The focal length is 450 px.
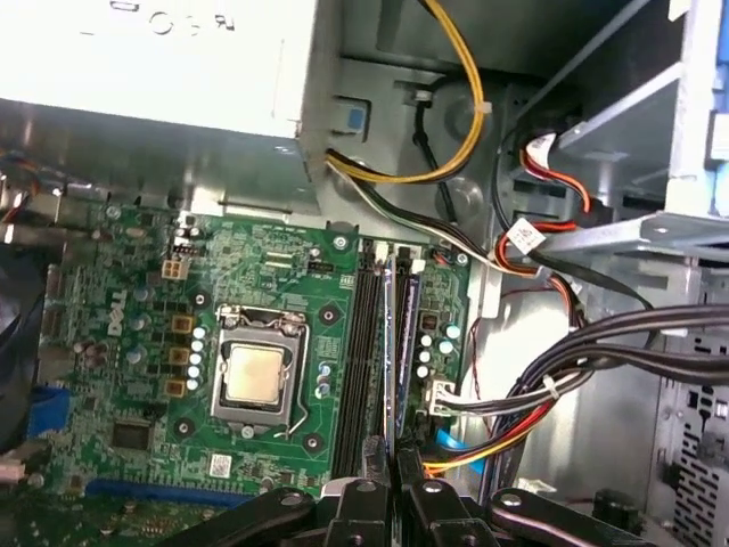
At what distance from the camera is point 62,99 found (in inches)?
4.78

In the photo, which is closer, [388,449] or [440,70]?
[388,449]

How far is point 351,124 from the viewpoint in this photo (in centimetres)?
27.6

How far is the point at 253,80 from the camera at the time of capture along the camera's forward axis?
0.123 metres

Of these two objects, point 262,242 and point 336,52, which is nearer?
point 336,52

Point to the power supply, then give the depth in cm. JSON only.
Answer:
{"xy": [148, 56], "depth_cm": 12.2}

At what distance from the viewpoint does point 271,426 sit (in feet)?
0.857

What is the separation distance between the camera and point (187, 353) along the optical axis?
0.253m

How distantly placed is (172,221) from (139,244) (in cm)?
2.3

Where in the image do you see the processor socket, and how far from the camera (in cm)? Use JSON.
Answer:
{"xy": [259, 377], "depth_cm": 25.6}

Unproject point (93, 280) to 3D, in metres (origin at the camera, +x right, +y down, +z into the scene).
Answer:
(-0.155, 0.001, 0.258)

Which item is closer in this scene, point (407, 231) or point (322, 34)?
point (322, 34)

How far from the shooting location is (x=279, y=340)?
257mm

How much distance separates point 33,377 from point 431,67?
0.890 feet

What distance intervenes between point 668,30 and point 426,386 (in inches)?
7.42

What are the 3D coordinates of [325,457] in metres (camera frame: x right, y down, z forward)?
(-0.022, 0.104, 0.263)

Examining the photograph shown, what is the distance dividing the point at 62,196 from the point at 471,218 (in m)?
0.231

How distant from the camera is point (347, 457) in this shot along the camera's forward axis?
0.855 ft

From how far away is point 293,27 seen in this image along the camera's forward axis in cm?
12.3
